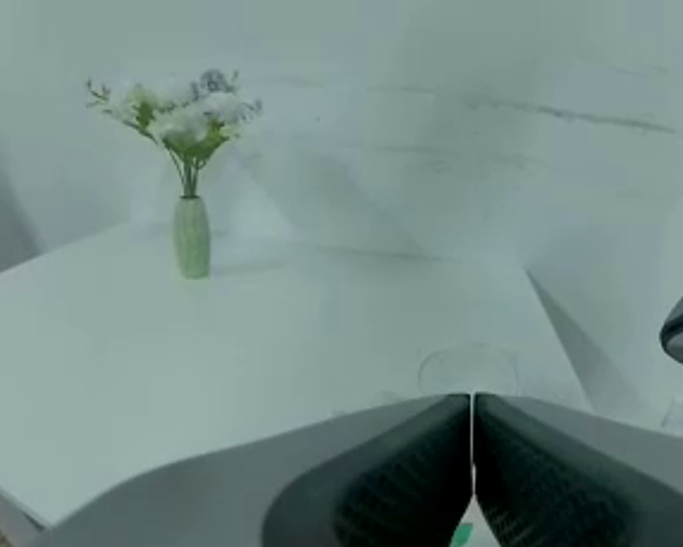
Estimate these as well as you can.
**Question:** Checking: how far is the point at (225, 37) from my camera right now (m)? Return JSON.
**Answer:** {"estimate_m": 0.733}

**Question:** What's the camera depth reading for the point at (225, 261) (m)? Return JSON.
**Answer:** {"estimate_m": 0.744}

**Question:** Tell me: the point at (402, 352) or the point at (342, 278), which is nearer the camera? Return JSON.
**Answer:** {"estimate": "point at (402, 352)"}

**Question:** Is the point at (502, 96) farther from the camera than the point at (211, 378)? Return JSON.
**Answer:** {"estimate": true}

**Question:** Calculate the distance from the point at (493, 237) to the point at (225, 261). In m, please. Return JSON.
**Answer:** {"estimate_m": 0.542}

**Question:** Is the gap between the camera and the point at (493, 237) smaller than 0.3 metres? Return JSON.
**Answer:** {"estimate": false}

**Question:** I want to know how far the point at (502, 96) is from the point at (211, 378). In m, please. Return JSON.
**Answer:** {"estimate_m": 0.670}

